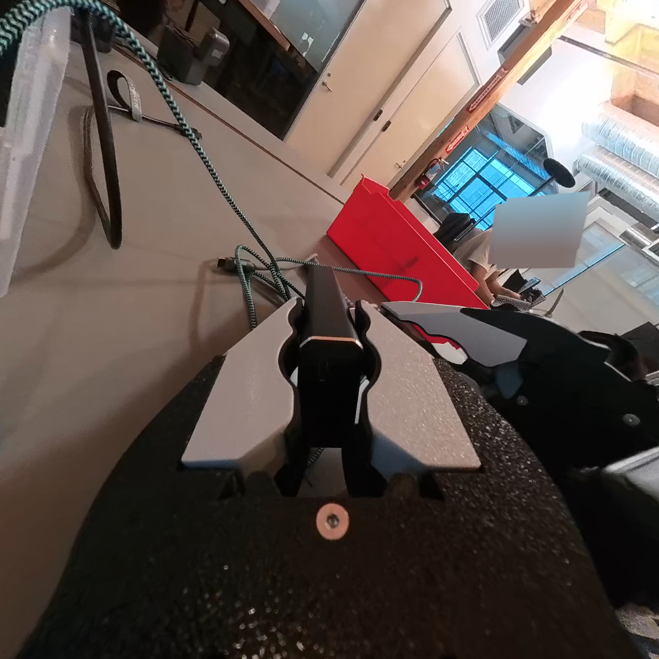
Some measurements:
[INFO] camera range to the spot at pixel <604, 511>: 7.8 cm
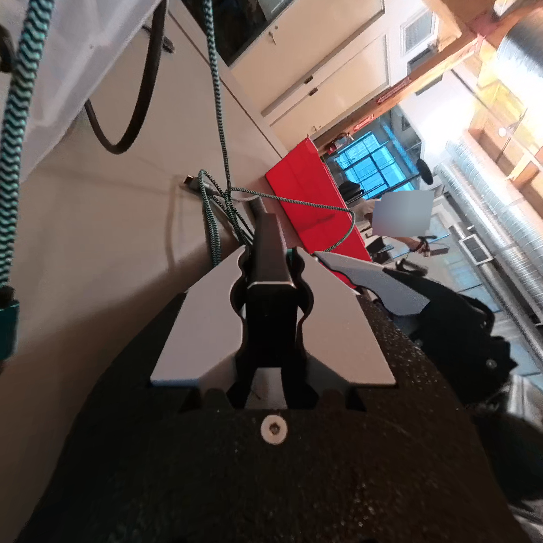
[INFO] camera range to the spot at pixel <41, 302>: 8.7 cm
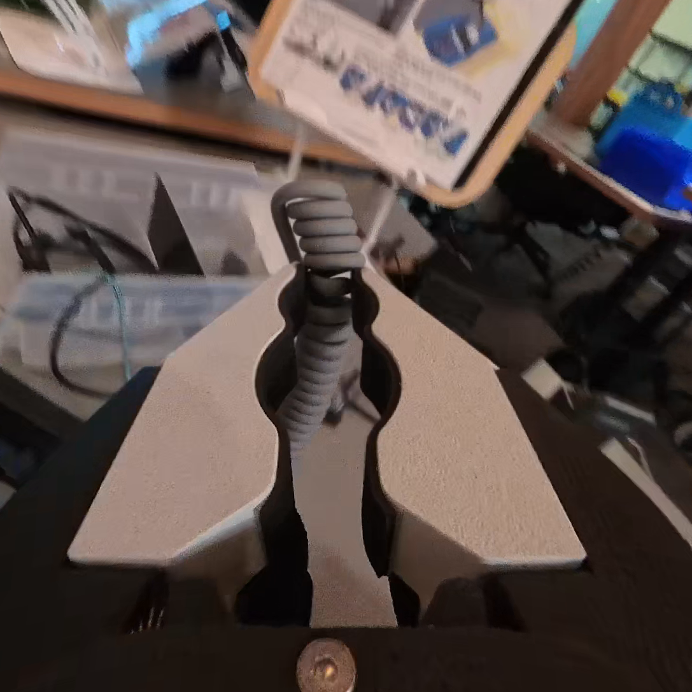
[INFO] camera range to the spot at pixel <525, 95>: 53.9 cm
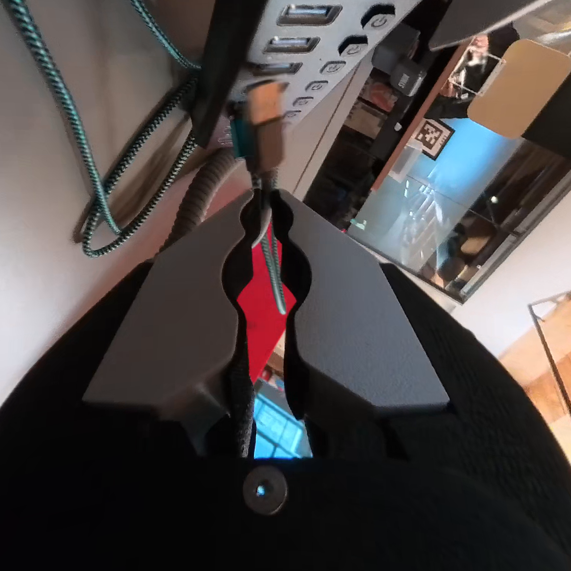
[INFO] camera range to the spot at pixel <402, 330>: 8.1 cm
